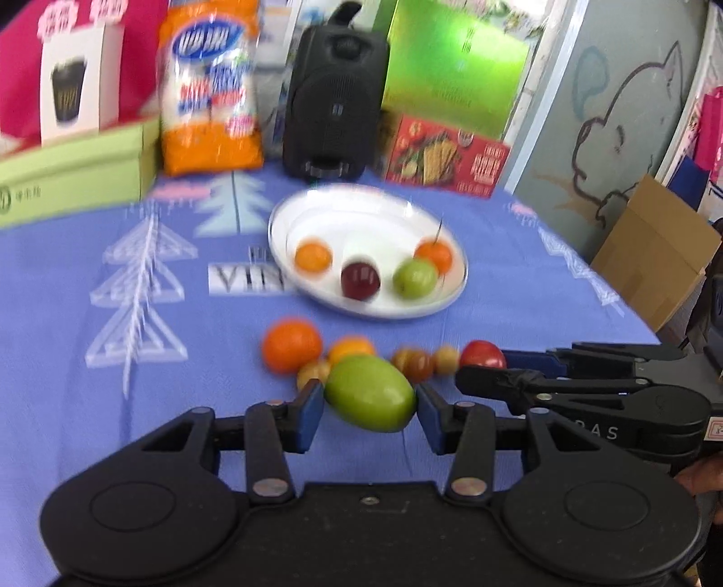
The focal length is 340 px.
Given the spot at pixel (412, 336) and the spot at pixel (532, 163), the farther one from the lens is the spot at pixel (532, 163).
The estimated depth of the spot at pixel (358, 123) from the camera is 395 mm.
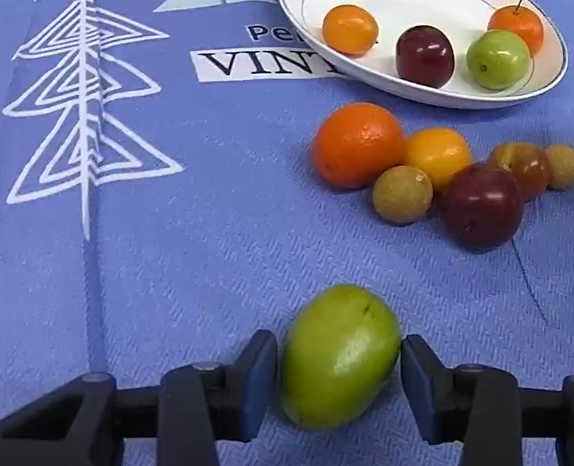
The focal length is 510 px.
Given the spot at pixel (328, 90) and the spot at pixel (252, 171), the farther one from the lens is the spot at pixel (328, 90).
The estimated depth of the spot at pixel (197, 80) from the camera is 257 mm.
